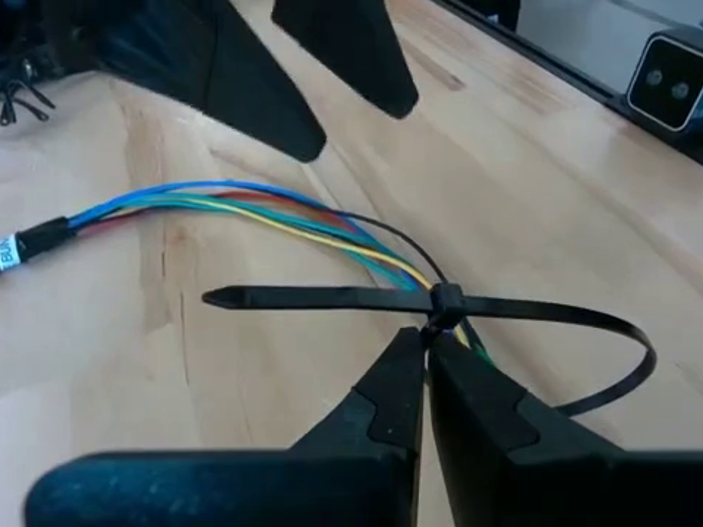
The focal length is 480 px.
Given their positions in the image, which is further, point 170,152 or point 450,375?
point 170,152

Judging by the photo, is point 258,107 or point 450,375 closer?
point 450,375

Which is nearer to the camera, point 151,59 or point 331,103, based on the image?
point 151,59

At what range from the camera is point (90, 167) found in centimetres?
33.2

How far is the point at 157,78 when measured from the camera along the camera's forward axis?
0.129 m

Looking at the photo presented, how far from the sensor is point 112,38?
0.123m

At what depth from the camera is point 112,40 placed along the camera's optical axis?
0.124 metres

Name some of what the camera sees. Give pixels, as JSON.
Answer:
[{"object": "black zip tie", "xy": [539, 316]}]

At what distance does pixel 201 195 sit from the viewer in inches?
11.31

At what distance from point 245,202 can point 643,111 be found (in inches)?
9.91

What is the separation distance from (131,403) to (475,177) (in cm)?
21.6

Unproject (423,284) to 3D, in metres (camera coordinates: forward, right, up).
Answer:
(0.230, 0.036, -0.010)

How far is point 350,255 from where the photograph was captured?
0.821 feet

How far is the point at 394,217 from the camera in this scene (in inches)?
10.54

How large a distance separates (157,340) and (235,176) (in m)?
0.124

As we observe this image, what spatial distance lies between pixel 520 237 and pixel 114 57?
198 millimetres

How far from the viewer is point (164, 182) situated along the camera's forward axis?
0.311m

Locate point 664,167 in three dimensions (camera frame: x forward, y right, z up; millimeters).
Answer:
(271, 188, 58)
